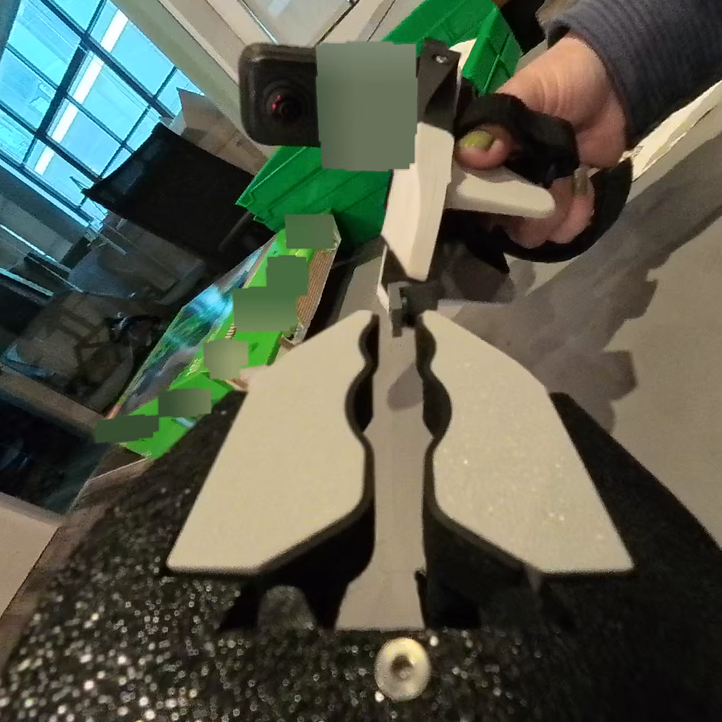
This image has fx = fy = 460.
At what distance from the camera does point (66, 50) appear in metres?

~4.16 m

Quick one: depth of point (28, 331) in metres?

~3.92 m

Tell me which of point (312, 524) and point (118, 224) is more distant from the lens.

point (118, 224)

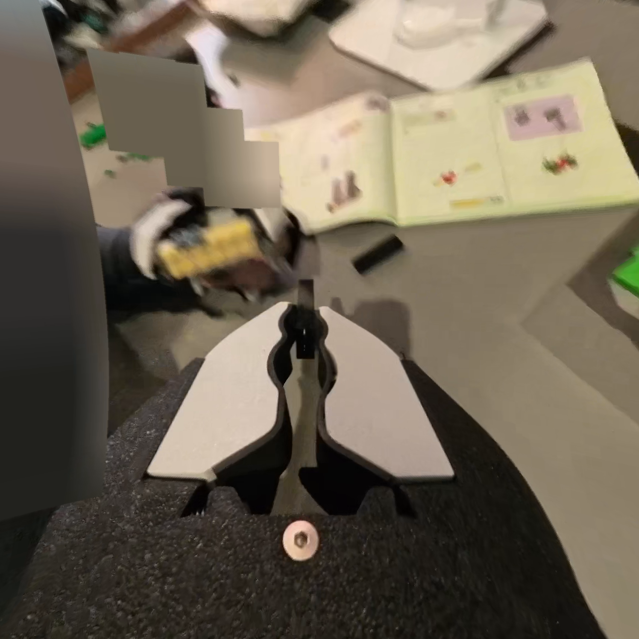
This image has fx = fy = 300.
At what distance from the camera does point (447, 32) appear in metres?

~0.39 m

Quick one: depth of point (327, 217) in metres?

~0.32 m

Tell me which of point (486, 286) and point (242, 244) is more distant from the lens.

point (486, 286)

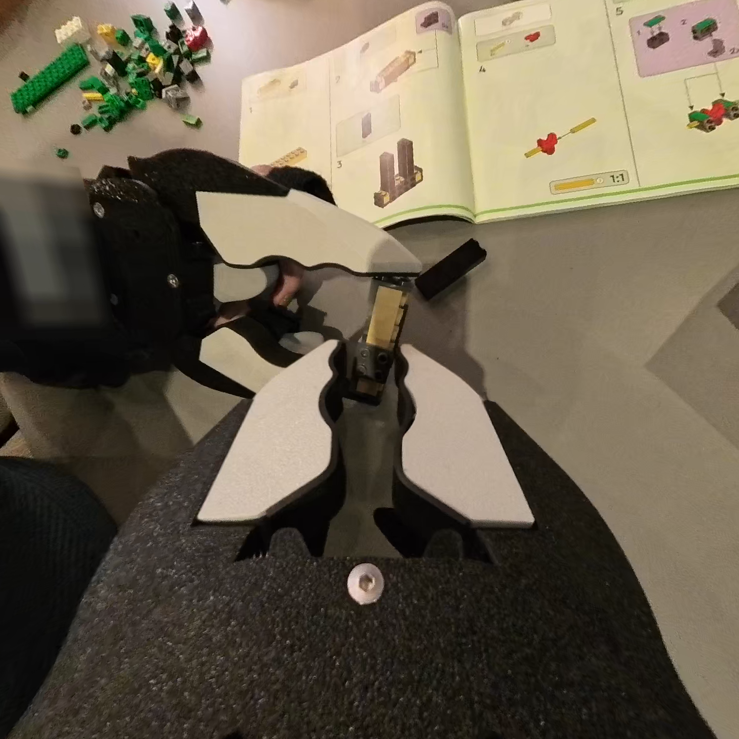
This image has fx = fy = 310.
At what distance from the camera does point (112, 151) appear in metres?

~0.30 m

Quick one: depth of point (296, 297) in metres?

~0.24 m

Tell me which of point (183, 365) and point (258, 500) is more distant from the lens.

point (183, 365)

